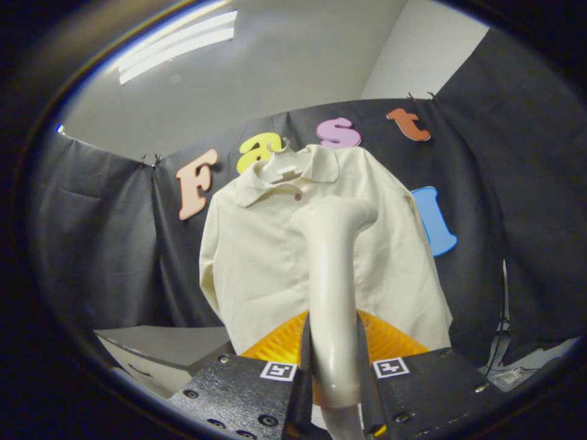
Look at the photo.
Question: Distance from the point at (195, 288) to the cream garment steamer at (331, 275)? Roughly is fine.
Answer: 84 cm.

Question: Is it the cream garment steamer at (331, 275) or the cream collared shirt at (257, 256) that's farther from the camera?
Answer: The cream collared shirt.

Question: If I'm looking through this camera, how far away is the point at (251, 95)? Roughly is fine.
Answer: 183 cm.

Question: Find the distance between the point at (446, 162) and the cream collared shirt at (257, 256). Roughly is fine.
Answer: 92 cm.

